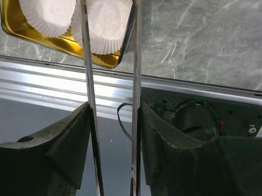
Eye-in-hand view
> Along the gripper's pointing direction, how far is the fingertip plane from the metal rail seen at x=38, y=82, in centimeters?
14.5 centimeters
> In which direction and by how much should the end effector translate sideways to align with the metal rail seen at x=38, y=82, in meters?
0.155 meters left
